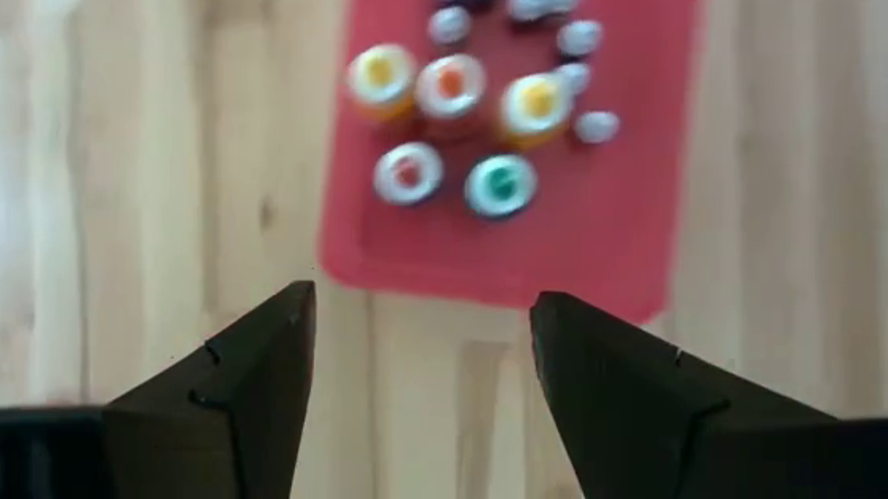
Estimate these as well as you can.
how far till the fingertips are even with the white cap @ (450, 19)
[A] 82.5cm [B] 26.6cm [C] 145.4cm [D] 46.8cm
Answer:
[B] 26.6cm
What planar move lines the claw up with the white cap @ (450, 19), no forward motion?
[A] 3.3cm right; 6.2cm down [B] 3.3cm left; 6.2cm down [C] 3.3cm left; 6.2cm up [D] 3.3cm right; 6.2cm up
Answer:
[D] 3.3cm right; 6.2cm up
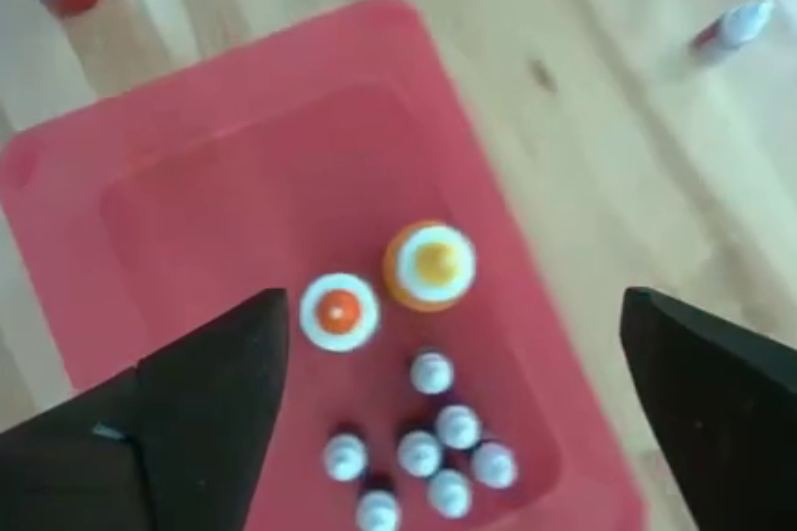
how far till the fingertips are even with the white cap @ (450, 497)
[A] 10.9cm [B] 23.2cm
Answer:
[A] 10.9cm
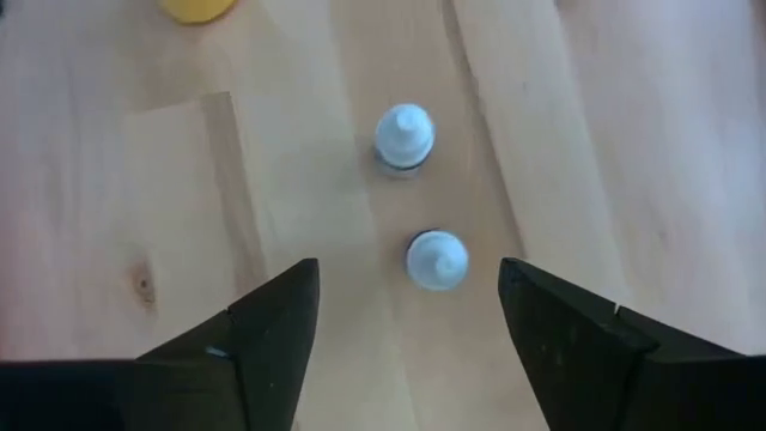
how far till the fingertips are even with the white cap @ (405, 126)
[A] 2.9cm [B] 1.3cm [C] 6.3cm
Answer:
[B] 1.3cm
